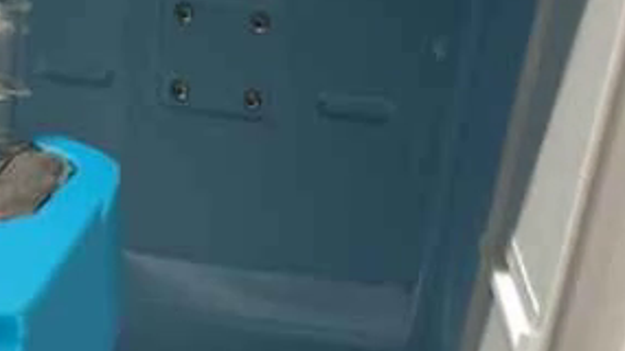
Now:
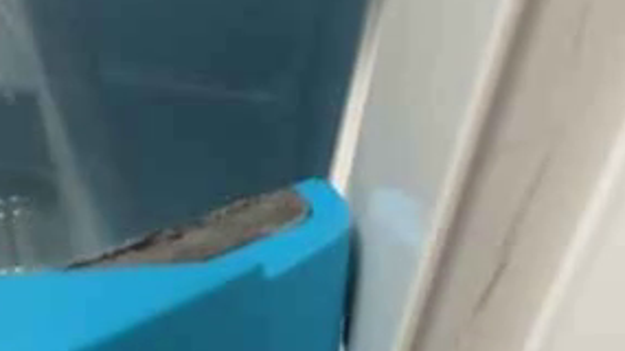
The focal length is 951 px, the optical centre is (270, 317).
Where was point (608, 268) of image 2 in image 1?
out of view
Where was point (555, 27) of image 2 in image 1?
out of view
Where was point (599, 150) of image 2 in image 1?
out of view
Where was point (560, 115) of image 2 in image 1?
out of view
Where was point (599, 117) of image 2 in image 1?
out of view
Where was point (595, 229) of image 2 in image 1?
out of view
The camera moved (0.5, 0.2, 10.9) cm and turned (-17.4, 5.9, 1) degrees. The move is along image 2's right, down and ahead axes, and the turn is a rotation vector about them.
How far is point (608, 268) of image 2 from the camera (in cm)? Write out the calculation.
Match in image 1: out of view, so can't triangulate
Depth ≈ 9.9 cm
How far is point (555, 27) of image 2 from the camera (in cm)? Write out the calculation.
Match in image 1: out of view, so can't triangulate
Depth ≈ 9.5 cm
